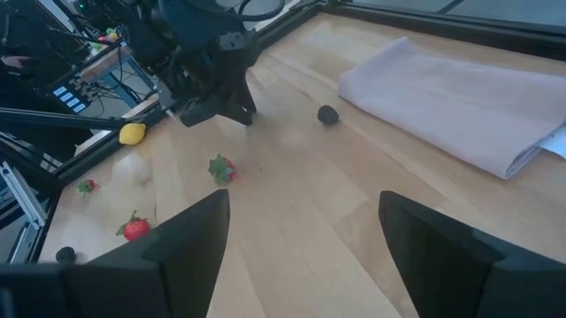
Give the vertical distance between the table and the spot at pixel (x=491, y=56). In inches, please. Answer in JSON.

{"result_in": 0}

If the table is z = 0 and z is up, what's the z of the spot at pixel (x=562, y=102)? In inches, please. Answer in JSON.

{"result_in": 1}

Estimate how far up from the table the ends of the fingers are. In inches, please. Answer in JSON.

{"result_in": 6}

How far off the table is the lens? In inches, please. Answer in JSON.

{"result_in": 10}

